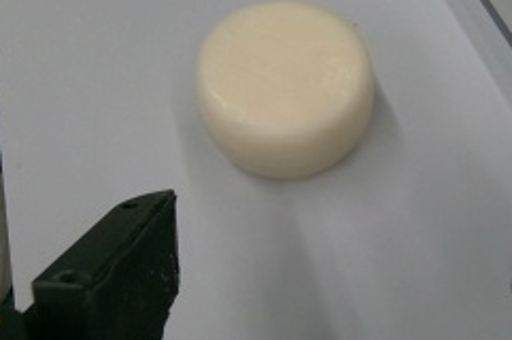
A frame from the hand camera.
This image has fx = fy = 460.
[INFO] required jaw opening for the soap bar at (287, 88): 6.2 centimeters.
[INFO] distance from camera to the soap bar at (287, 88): 15.3 centimeters.
